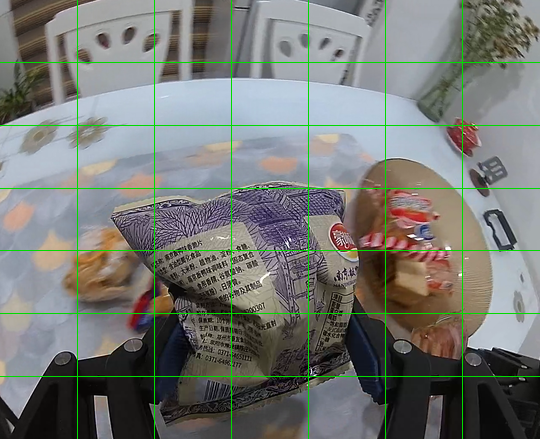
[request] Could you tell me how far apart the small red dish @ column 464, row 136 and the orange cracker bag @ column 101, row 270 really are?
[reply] 82.6cm.
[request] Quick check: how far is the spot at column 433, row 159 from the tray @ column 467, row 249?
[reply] 28.9cm.
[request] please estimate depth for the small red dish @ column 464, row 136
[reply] 54.3cm.
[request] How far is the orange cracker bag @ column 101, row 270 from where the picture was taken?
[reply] 19.7cm.
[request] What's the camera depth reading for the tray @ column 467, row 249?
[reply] 32.3cm.
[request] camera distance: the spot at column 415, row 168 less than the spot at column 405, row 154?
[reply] Yes.
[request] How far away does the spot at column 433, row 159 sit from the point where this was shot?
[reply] 52.5cm.
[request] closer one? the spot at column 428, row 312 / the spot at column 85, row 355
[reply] The spot at column 85, row 355.
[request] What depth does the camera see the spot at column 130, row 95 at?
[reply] 39.2cm.
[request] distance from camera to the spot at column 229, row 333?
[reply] 8.4cm.
